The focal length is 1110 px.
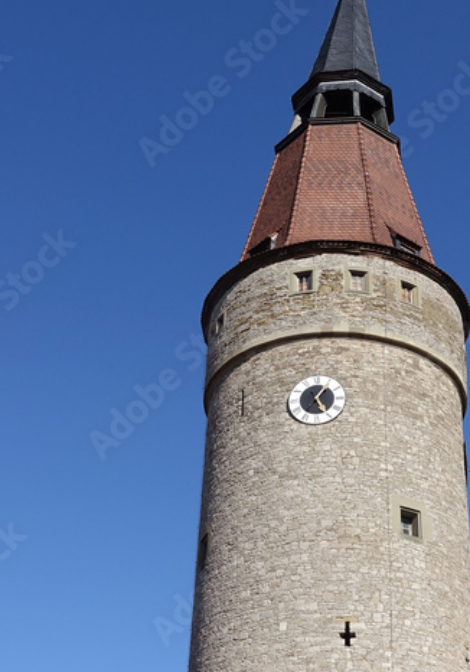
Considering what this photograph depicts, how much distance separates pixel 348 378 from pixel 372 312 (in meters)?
1.71

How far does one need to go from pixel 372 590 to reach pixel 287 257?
7428 mm

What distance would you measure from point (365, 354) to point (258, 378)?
7.18ft

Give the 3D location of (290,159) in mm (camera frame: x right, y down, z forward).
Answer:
(1384, -4343, 27526)

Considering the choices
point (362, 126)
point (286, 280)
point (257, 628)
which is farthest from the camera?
point (362, 126)

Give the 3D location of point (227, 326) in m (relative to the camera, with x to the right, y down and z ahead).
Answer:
(-0.16, -0.19, 23.77)

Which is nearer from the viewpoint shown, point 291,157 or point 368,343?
point 368,343

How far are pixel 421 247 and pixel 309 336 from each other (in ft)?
16.3

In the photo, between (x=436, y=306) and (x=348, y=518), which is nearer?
(x=348, y=518)

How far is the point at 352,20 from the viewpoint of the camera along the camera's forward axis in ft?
104

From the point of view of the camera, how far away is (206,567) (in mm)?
21014

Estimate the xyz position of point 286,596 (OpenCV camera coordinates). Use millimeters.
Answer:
(891, 4525, 19156)

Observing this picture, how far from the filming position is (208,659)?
19.7 meters

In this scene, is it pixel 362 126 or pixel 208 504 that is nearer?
pixel 208 504

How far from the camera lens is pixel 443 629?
19.5 metres

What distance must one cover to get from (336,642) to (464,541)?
3989 millimetres

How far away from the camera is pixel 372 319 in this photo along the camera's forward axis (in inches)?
868

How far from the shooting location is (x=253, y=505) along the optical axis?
20477 mm

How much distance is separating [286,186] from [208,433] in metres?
6.61

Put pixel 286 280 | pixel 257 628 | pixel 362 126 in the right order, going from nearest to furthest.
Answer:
pixel 257 628, pixel 286 280, pixel 362 126

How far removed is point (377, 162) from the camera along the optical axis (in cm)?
2668

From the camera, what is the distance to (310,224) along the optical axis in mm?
24183

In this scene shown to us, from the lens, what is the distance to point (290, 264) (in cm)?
2306
